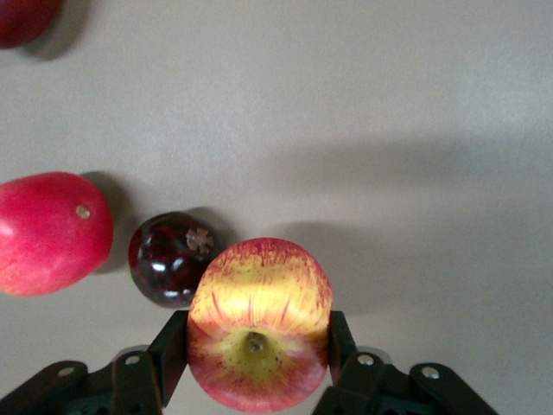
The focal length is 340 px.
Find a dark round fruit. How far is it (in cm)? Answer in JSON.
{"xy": [171, 259], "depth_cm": 18.9}
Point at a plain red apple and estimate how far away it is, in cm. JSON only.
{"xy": [47, 233], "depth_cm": 18.2}
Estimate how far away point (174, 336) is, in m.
0.133
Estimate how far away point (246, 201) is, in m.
0.233
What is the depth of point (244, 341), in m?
0.138
